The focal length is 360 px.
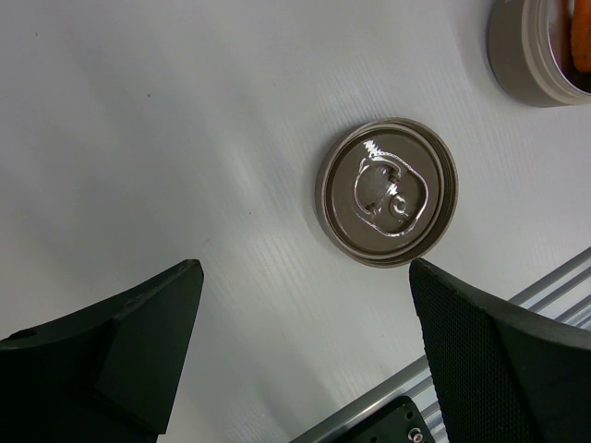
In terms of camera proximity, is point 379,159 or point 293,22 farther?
point 379,159

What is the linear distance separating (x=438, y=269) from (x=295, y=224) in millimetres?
162

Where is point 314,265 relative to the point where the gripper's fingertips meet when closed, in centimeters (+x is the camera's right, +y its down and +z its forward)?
(1.0, 1.5, 14.0)

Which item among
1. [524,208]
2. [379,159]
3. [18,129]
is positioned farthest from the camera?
[524,208]

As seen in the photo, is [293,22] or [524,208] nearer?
[293,22]

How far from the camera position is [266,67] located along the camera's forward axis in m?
0.252

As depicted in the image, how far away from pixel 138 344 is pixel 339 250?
211 mm

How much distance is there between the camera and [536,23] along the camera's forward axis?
0.802ft

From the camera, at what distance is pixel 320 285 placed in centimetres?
29.4

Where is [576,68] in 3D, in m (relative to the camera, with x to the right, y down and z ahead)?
(0.234, -0.130, 0.301)

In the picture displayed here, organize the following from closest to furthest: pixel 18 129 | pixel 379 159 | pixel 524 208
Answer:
pixel 18 129 < pixel 379 159 < pixel 524 208

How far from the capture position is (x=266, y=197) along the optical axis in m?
0.270

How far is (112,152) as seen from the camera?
0.783 feet

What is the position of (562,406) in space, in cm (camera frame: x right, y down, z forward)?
(4.5, 3.1, 6.1)

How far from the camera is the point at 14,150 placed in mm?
225

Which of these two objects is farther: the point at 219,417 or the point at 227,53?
the point at 219,417

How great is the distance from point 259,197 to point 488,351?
204 mm

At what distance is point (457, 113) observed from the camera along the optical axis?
0.296m

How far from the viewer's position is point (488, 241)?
0.328m

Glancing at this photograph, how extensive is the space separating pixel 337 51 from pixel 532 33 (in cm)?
13.5

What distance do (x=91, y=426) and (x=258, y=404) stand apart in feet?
0.814

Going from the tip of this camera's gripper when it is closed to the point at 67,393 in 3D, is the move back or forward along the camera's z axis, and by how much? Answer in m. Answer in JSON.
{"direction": "back", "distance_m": 0.081}

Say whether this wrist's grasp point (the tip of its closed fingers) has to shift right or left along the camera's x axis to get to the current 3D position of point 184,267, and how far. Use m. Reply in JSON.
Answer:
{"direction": "left", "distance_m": 0.044}

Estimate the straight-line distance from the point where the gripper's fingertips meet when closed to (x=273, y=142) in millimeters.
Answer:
139

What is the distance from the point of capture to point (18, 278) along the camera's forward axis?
0.784ft

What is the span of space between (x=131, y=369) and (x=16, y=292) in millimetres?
209

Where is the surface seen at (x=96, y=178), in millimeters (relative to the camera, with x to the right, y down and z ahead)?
(-136, -29, 239)
